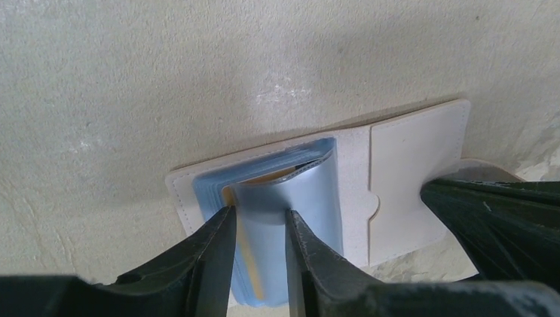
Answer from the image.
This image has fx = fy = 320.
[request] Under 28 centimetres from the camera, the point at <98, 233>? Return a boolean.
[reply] true
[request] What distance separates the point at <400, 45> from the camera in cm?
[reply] 14.9 centimetres from the camera.
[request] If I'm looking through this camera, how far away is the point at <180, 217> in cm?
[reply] 16.6 centimetres.
